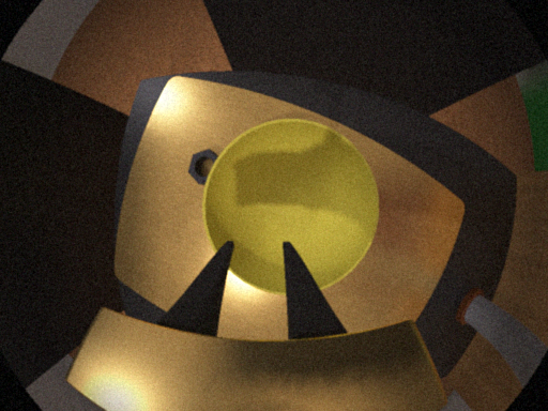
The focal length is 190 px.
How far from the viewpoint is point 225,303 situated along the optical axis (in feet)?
0.809

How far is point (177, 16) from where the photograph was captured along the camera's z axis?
109.0 cm

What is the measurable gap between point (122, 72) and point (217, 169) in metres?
2.155

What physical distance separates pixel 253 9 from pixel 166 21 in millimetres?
1875

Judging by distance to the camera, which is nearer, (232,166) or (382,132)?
(232,166)

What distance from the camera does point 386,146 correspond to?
0.224m

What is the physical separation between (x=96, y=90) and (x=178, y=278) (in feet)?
7.903

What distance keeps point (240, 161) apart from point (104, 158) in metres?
0.477

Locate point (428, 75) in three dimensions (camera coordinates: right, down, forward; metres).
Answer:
(0.535, -0.450, 0.401)

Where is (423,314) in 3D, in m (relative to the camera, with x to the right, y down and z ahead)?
(0.276, 0.201, 0.239)

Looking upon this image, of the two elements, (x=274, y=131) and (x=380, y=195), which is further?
(x=380, y=195)

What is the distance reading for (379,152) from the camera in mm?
225

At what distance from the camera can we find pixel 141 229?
244mm

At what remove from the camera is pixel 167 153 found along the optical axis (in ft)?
0.771

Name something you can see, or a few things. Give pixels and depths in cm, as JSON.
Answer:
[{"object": "bowl", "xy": [291, 202], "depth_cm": 23.0}, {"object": "nut", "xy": [198, 164], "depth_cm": 22.4}]

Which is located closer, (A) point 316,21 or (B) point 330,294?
(B) point 330,294

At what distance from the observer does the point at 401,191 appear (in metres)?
0.227

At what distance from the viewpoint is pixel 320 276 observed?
197 mm
